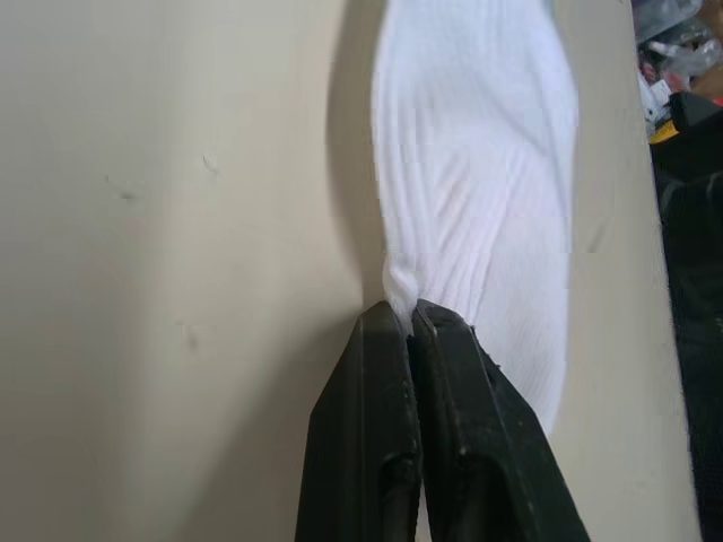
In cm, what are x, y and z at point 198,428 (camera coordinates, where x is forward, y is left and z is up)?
(7.5, 2.7, -2.6)

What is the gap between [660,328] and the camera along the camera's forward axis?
15.3cm

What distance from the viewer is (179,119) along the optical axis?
0.085 m

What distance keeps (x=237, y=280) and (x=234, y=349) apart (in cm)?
1.3

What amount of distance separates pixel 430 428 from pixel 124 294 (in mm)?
54

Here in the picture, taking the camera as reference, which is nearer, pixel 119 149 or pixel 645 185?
pixel 119 149

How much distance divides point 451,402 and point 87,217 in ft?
0.214

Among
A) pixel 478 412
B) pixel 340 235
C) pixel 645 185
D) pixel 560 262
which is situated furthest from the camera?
pixel 645 185

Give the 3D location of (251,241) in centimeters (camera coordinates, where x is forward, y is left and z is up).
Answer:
(8.7, 2.1, 0.6)

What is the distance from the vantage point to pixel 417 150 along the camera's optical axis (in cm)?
10.2

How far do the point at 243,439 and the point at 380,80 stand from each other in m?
0.080

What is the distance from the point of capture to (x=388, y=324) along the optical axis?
8.1 centimetres

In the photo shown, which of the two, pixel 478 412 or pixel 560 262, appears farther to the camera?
pixel 560 262

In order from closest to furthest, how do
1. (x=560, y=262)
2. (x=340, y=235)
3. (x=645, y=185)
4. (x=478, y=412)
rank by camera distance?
1. (x=478, y=412)
2. (x=340, y=235)
3. (x=560, y=262)
4. (x=645, y=185)

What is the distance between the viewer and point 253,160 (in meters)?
0.090

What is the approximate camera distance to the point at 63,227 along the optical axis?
0.072m

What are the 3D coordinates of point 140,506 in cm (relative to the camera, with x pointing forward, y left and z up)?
(6.8, 3.4, -3.6)

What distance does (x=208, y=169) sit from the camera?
0.281ft

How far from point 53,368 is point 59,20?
6.0 centimetres

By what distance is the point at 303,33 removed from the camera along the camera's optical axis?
0.102 m

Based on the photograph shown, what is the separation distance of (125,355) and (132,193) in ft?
0.092

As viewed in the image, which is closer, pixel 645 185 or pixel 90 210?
pixel 90 210

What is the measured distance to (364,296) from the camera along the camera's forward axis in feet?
0.308
